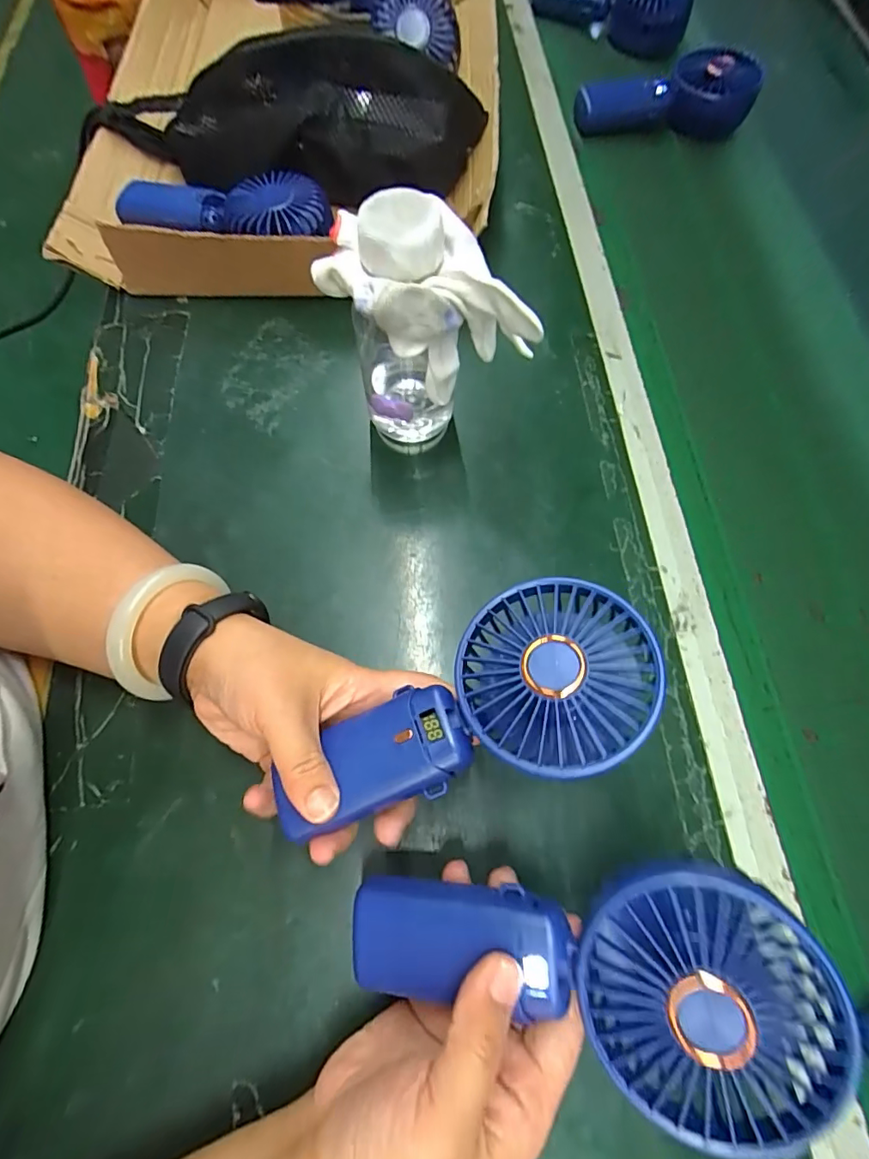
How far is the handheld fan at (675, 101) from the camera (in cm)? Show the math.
Endpoints: (576, 94), (758, 94)
Physical size ≈ 19.4 cm
Apparent size = 758 - 576 = 182 px
Focal length ≈ 500 px
Depth = focal length * physical size / apparent size = 500 * 19.4 / 182 = 53.3 cm
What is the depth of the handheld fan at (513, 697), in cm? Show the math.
Endpoints: (272, 771), (666, 679)
Physical size ≈ 18.8 cm
Apparent size = sqrt((666 - 272)^2 + (771 - 679)^2) = 405 px
Depth = focal length * physical size / apparent size = 500 * 18.8 / 405 = 23.2 cm
